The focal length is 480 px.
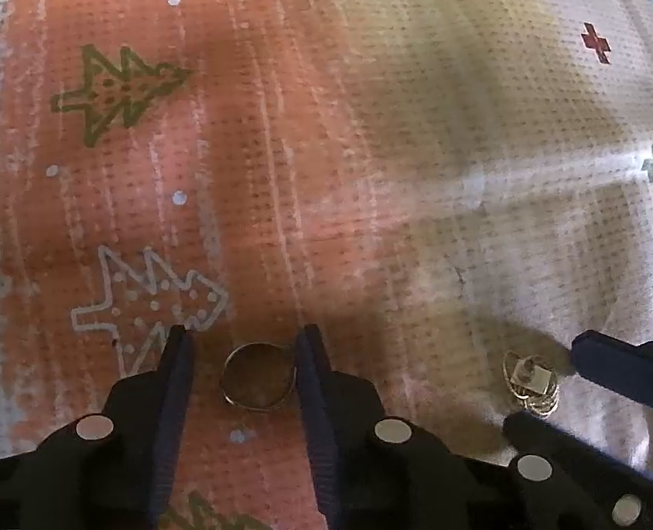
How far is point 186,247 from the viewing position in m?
0.12

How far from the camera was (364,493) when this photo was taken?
70 millimetres

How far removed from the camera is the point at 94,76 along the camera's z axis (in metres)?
0.12

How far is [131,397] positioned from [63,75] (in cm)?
9.9

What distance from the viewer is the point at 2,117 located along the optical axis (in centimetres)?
11.2

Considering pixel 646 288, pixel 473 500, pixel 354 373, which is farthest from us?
pixel 646 288

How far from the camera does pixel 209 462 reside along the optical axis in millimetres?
112

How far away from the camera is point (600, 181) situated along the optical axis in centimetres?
15.4

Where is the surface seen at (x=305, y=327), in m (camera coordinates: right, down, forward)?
(-0.005, 0.015, 0.118)

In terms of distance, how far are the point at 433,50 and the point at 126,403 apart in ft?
0.46

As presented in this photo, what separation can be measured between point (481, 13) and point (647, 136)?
0.292 ft

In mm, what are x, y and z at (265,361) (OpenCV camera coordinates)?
(-15, 25, 122)

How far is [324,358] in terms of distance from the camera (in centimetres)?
10.6

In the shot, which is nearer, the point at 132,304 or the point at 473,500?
the point at 473,500

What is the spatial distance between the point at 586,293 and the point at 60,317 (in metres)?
0.16

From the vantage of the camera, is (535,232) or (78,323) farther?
(535,232)

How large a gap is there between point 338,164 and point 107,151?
0.215 ft

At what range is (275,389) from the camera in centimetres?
12.1

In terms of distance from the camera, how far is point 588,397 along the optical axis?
14.1 centimetres

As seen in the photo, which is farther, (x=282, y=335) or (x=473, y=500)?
(x=282, y=335)

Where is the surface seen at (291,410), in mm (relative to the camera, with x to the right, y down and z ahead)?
(-8, 38, 121)

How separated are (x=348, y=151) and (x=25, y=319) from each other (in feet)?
0.33

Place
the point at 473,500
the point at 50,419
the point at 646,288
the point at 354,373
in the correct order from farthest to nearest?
the point at 646,288, the point at 354,373, the point at 50,419, the point at 473,500
